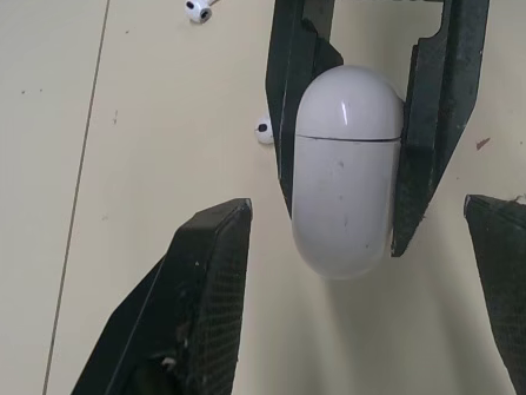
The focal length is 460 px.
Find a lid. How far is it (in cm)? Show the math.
Location: (350, 104)
Endpoints: (300, 103), (401, 103)
Apparent size = 401 - 300 = 101 px
Real size ≈ 2.2 cm
Distance = focal length * real size / apparent size = 460 * 2.2 / 101 = 10.0 cm
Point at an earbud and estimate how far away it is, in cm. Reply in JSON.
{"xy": [198, 10], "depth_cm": 29.8}
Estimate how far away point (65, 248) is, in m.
0.259
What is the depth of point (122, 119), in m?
0.298
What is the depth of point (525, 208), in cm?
8.6
